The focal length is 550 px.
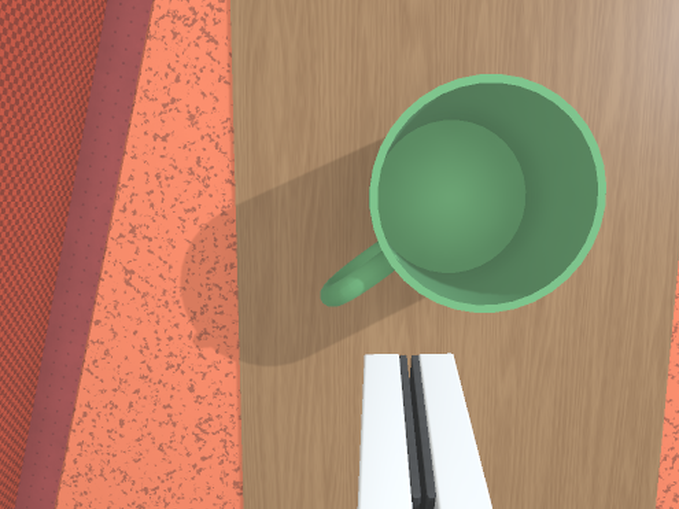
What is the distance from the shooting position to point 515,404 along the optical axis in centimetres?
30.9

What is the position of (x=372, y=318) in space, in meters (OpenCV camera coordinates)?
(0.019, 0.037, 0.309)

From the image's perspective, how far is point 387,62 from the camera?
0.29m

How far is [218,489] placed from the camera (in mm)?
326

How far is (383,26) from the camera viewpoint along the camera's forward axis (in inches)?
11.54

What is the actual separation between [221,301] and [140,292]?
46mm

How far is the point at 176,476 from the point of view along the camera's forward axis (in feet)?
1.07

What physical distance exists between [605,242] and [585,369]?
0.07 meters

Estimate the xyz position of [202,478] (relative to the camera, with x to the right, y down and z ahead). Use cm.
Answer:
(-8.2, 13.4, 32.6)

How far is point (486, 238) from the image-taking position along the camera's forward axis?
0.30m

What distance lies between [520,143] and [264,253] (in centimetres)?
14.7

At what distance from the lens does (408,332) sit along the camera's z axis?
30.8 centimetres

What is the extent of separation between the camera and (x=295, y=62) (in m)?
0.30
